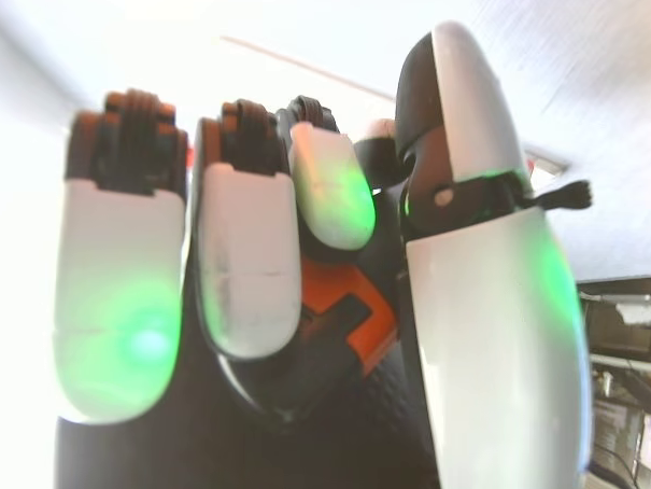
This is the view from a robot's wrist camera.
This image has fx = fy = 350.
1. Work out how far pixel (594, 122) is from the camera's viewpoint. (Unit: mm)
172 mm or so.
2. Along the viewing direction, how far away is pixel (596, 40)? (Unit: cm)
About 13.1 cm.
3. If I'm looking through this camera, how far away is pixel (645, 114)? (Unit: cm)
It's 15.7 cm away.
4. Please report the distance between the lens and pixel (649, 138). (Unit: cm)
About 16.9 cm.
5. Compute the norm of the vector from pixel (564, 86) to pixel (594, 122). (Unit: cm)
My estimate is 3.3 cm.
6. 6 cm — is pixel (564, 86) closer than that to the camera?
No
